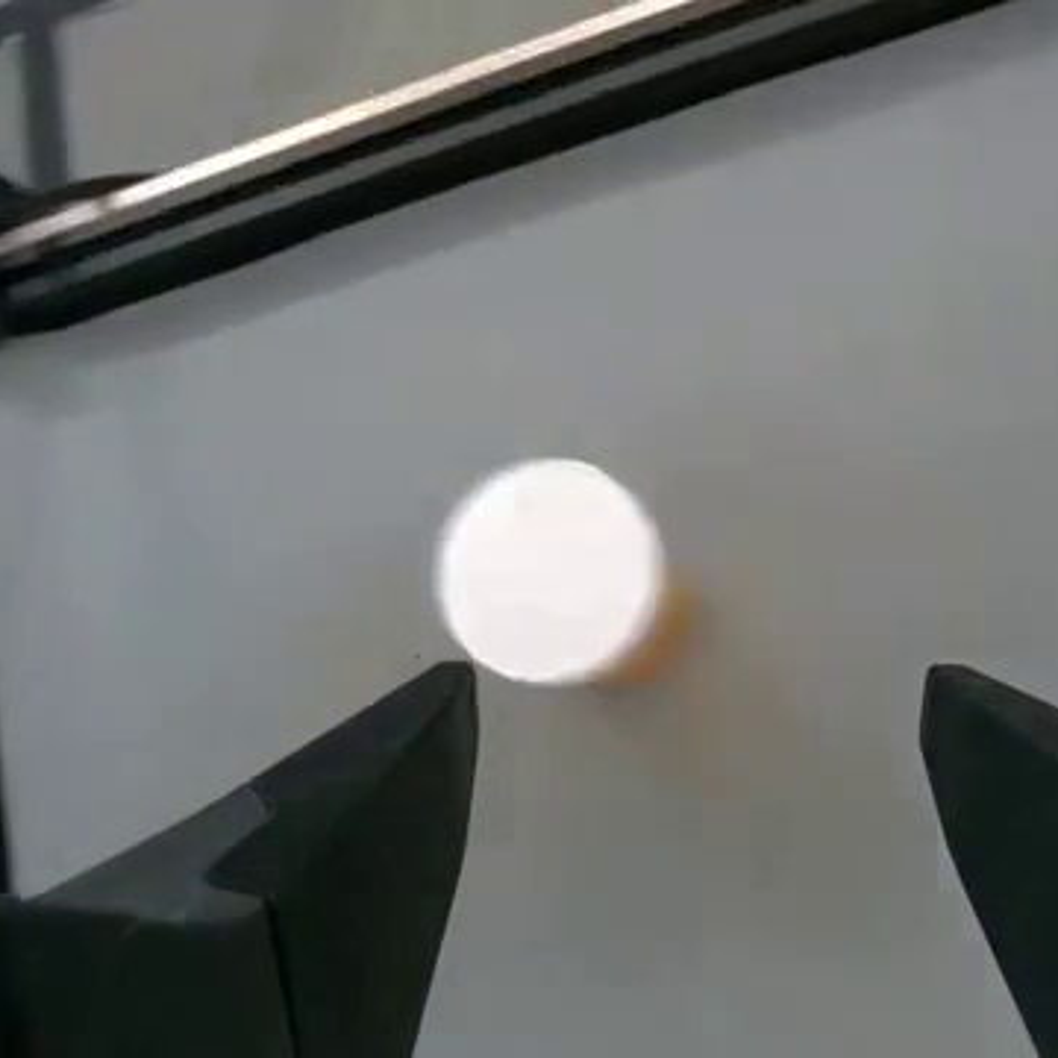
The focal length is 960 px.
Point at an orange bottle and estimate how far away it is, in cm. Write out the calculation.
Pixel: (553, 574)
Edges: (436, 573), (668, 573)
Apparent span = 668 - 436 = 232 px
Real span ~ 4.7 cm
Depth = focal length * real span / apparent span = 960 * 4.7 / 232 = 19.4 cm
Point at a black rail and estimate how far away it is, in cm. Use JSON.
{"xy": [436, 133], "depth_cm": 27.3}
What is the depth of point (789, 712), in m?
0.238
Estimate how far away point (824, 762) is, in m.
0.235
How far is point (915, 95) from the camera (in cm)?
25.9
